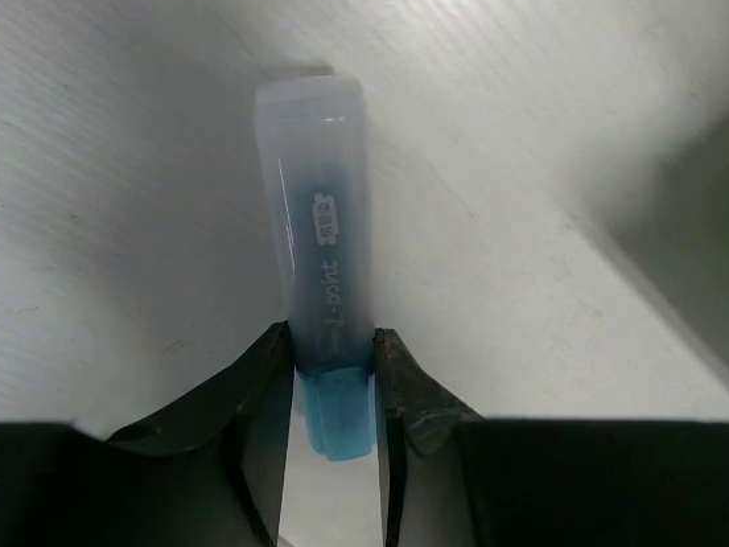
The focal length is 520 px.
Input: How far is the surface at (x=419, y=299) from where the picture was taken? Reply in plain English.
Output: From where the picture was taken, the surface at (x=419, y=299) is about 16.0 centimeters away.
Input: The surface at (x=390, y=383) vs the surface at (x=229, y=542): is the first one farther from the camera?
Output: yes
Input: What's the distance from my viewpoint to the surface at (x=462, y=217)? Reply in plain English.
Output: The depth of the surface at (x=462, y=217) is 14.5 centimeters.
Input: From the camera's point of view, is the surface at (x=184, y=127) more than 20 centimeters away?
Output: no
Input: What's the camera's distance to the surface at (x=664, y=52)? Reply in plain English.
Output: The camera sees the surface at (x=664, y=52) at a depth of 12.8 centimeters.
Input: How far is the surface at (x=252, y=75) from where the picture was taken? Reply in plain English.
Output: Along the camera's viewing axis, the surface at (x=252, y=75) is 11.4 centimeters out.
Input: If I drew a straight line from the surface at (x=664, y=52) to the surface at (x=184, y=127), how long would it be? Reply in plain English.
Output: The surface at (x=664, y=52) and the surface at (x=184, y=127) are 11.7 centimeters apart.
